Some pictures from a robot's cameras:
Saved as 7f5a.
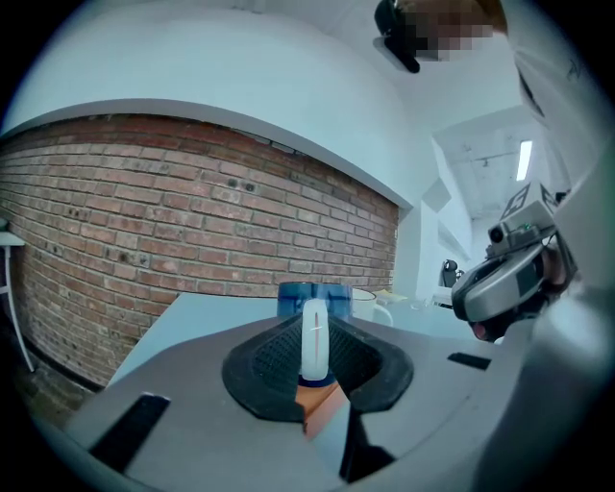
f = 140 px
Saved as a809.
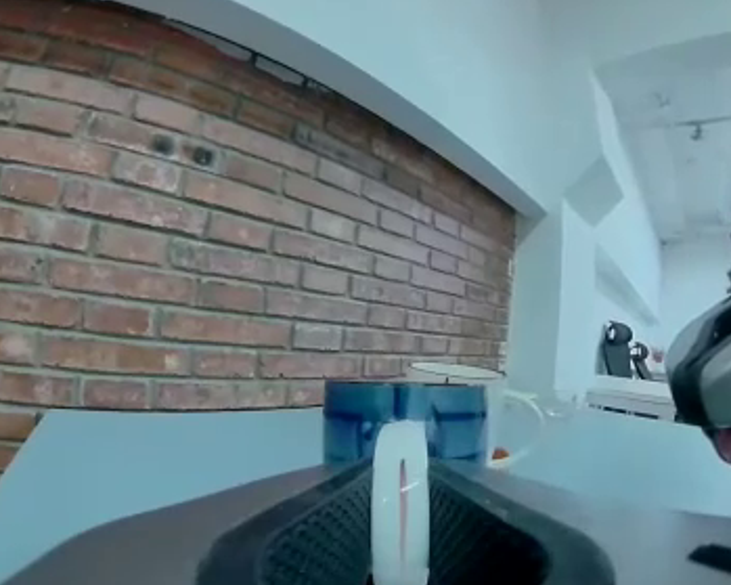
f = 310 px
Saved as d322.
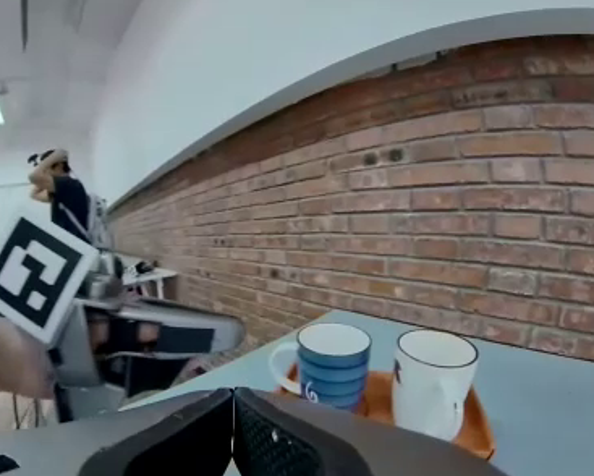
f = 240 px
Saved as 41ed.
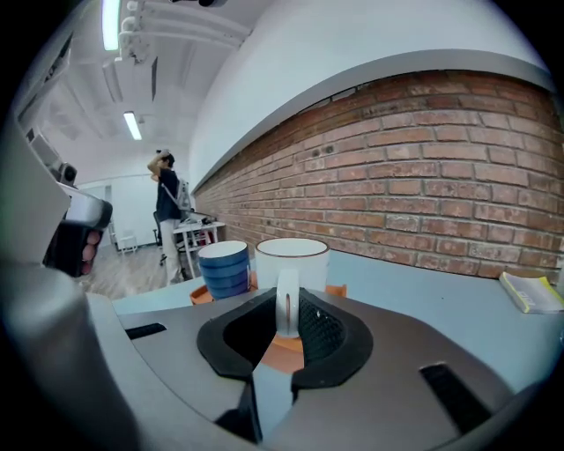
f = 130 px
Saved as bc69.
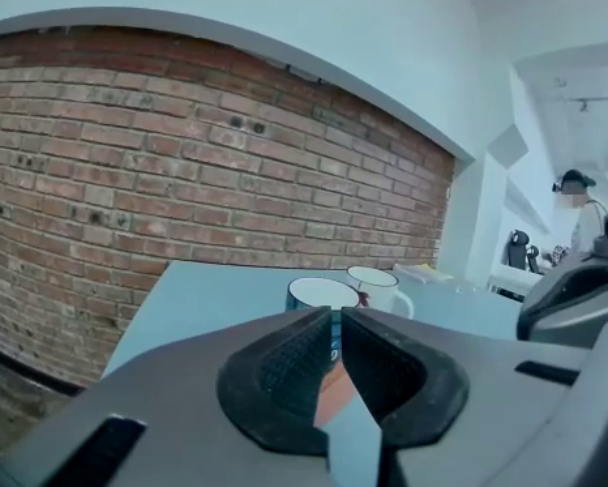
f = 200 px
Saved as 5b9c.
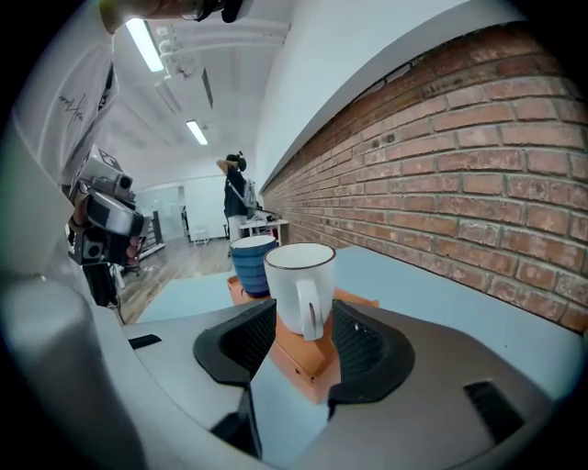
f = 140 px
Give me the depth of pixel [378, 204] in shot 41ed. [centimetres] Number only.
40.8
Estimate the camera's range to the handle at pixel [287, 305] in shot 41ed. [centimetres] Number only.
9.2
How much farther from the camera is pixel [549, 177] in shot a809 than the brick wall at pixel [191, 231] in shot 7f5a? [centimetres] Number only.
60.8
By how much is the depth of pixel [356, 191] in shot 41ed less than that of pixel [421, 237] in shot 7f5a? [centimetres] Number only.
41.1
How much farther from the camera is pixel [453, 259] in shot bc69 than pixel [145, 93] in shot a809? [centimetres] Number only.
46.5
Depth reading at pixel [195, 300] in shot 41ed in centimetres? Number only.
18.0
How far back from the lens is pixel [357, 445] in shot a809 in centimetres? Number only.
12.0
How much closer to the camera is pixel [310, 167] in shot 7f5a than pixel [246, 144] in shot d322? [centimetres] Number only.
29.9
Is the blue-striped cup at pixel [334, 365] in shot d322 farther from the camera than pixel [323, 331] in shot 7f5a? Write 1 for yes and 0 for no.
1
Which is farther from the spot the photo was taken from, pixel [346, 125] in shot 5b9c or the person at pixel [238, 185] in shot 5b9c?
person at pixel [238, 185] in shot 5b9c
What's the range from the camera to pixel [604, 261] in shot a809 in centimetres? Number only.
163.6
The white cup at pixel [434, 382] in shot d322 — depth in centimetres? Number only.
18.2
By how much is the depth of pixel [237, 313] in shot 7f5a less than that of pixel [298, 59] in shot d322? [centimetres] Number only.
23.0
